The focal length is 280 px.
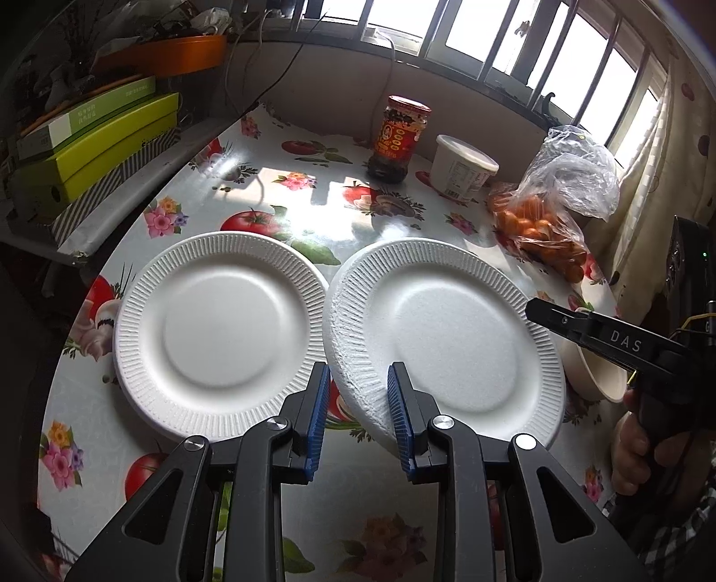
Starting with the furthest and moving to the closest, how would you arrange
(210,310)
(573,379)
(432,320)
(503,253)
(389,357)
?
(503,253) > (573,379) > (210,310) > (432,320) > (389,357)

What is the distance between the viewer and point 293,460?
0.225ft

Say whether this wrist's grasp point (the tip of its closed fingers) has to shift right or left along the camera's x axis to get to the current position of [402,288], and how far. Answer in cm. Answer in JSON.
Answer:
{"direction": "right", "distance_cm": 3.0}

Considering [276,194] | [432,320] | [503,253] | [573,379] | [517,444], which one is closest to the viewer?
[517,444]

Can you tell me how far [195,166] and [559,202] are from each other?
1.854ft

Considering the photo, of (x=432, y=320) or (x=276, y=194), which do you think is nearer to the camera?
(x=432, y=320)

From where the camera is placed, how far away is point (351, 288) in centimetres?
15.1

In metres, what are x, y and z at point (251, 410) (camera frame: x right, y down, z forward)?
(-0.068, 0.071, 0.160)

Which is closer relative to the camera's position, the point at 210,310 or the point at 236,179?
the point at 210,310

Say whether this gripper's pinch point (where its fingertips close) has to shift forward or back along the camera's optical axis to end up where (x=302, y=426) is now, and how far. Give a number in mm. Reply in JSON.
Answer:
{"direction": "back", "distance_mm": 53}

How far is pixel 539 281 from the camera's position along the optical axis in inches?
13.90

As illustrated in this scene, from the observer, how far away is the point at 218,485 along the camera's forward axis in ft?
0.206

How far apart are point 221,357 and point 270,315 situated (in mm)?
51

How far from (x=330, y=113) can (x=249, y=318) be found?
0.506 m

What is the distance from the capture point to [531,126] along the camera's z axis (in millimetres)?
459

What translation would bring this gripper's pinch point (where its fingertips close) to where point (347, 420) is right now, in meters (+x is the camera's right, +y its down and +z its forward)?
(-0.006, 0.047, 0.046)

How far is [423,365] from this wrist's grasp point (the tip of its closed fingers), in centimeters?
4.1

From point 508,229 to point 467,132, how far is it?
291 mm

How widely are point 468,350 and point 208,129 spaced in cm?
61.3

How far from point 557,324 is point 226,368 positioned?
0.236 m

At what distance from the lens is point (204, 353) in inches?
6.96

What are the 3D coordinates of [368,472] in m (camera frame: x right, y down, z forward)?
(0.008, 0.113, 0.156)

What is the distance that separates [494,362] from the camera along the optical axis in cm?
16.1

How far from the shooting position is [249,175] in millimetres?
331

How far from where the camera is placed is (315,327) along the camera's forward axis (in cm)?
20.4

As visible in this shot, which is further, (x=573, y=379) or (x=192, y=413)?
(x=573, y=379)

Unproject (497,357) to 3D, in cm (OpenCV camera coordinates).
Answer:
(9.5, 3.8, 16.4)
